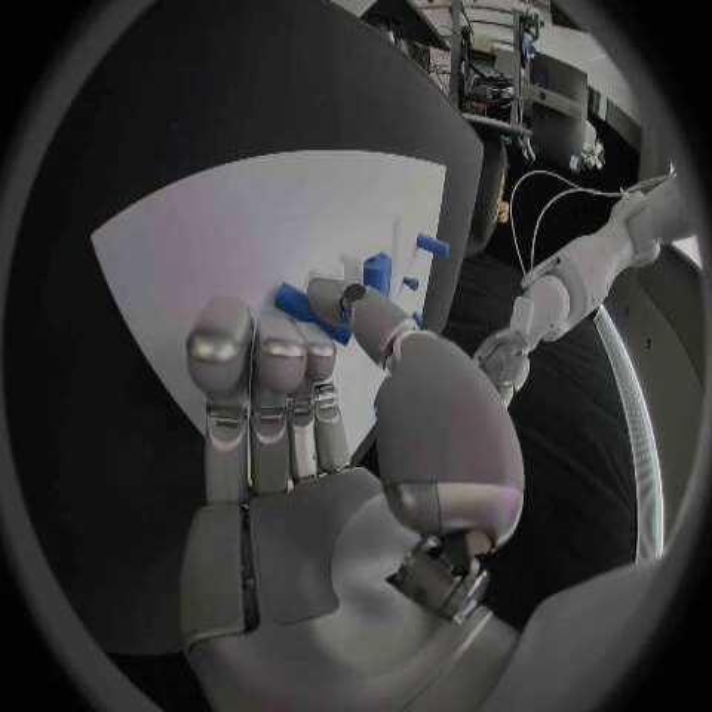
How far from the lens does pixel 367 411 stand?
33.7 cm

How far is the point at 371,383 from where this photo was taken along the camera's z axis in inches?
11.80

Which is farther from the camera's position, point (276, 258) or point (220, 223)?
point (276, 258)

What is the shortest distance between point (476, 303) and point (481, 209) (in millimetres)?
670

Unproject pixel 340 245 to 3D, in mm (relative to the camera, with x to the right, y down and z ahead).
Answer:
(-7, -68, 145)

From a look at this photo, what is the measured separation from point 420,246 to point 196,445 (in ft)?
0.940

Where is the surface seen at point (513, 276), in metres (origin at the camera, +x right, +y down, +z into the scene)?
(2.011, -0.766, 1.872)

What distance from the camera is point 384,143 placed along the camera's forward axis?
0.136m

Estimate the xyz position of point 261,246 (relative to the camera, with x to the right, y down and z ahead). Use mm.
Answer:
(-50, -49, 100)

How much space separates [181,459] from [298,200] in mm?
161

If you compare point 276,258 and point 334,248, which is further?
point 334,248

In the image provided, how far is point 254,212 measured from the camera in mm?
89

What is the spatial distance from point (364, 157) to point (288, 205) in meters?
0.074

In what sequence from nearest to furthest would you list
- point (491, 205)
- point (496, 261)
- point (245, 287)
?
point (245, 287) → point (491, 205) → point (496, 261)

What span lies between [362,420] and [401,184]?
0.287m

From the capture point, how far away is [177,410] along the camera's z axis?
9.3cm

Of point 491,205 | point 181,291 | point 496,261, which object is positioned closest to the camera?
point 181,291

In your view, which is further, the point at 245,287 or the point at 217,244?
the point at 245,287

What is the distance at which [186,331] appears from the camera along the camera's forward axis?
0.084m

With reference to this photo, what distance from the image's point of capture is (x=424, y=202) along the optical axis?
8.61 inches

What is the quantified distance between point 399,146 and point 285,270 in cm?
15.4

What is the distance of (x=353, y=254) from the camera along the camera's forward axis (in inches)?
6.26

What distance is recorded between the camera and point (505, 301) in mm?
1513
